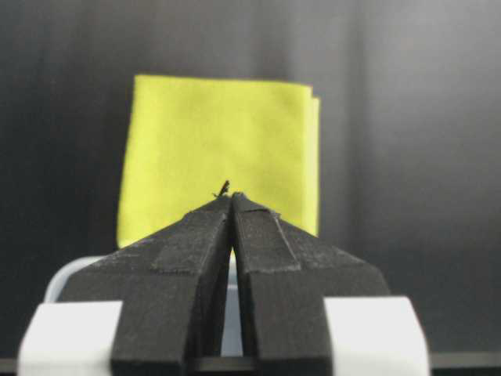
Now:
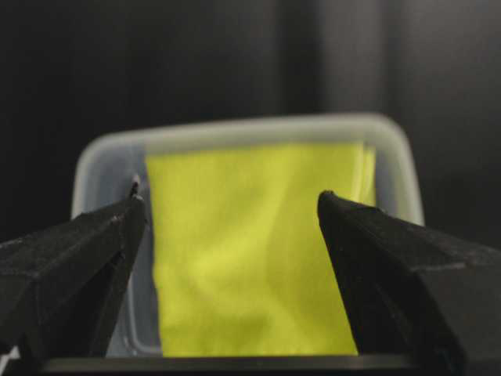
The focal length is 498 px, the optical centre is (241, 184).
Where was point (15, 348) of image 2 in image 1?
on the gripper
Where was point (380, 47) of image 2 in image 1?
[349, 166]
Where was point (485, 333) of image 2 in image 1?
on the gripper
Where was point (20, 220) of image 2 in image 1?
out of view
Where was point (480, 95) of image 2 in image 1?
[441, 220]
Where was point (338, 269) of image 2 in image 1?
on the gripper
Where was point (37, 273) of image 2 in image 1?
on the gripper
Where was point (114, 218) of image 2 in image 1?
on the gripper
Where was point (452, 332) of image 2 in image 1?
on the gripper
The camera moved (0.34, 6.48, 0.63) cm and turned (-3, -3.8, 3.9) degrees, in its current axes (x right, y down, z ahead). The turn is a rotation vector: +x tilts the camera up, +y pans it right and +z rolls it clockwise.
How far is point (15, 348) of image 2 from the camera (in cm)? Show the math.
Match in image 1: it moves with the camera, so can't triangulate
Estimated depth ~ 8.6 cm
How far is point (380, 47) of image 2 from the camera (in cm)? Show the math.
Match in image 1: (349, 166)
Lens distortion: small
Without the rotation = (349, 166) rotated by (3, 3.8, -3.9) degrees = (382, 131)
Disparity in y = 131 - 47 = 84 px
Pixels from centre = 131 - 184 = -53 px
Depth = (focal length * move down - pixels from centre * move ahead) / disparity = (498 * 6.48 - (-53) * 0.63) / 84 = (3227.04 - (-33.39)) / 84 = 3260.43 / 84 = 38.8 cm
